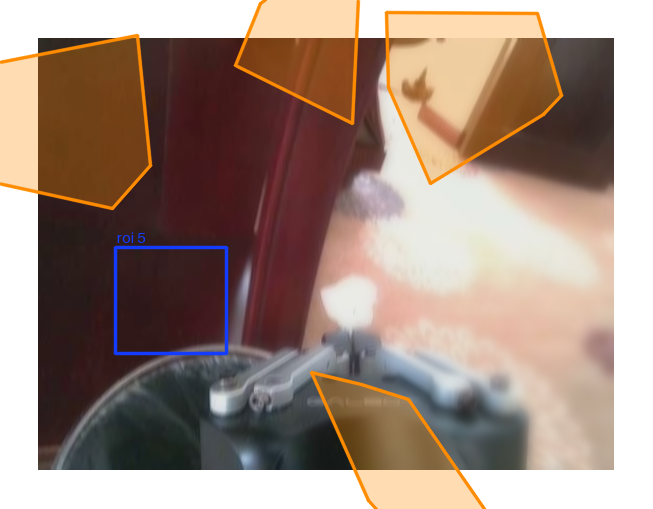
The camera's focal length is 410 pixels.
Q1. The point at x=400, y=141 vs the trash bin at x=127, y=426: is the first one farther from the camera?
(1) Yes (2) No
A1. 1

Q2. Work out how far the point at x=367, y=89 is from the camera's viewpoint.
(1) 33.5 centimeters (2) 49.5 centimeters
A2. 1

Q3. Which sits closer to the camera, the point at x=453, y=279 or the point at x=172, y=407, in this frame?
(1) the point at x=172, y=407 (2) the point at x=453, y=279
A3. 1

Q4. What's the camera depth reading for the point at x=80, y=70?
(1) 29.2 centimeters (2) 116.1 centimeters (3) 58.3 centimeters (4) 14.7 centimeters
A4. 3

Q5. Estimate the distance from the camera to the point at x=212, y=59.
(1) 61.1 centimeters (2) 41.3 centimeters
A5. 1

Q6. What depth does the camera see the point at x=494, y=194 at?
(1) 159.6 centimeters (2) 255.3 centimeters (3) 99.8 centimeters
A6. 1

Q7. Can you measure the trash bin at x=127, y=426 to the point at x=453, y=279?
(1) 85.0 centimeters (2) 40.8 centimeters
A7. 1

